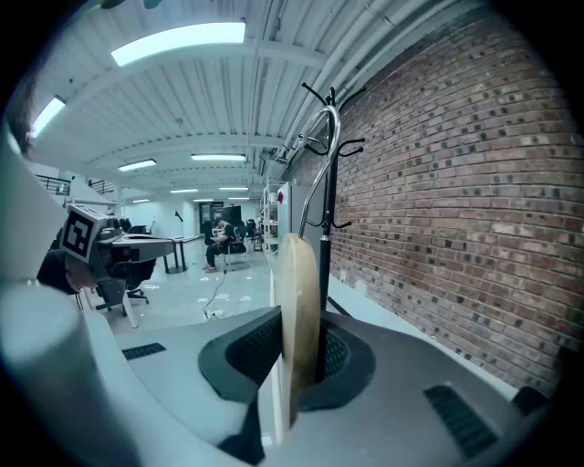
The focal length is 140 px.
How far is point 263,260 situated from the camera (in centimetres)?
369.6

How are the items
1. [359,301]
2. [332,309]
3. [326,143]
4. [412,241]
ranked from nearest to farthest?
[412,241] → [359,301] → [332,309] → [326,143]

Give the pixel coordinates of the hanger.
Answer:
(299, 301)

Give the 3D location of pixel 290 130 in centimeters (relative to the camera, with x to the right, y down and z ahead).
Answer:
(-3.0, -167.3, 189.8)

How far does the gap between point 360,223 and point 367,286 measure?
62.3 centimetres

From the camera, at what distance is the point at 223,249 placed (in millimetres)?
2806

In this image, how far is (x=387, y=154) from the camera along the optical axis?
0.910 m

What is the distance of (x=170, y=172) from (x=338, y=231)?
5373 mm

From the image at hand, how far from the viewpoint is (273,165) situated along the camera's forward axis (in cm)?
350.0

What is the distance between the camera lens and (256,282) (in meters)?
2.337

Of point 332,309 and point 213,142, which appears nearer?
point 332,309

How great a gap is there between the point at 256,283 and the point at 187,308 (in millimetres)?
1178

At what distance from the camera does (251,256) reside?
4083mm

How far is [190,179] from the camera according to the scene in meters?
3.832

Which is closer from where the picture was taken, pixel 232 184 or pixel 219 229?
pixel 219 229

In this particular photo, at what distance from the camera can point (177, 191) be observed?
372.9cm

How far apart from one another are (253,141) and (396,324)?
11.855 feet

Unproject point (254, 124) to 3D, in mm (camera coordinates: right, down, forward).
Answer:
(-732, -2119, 2166)
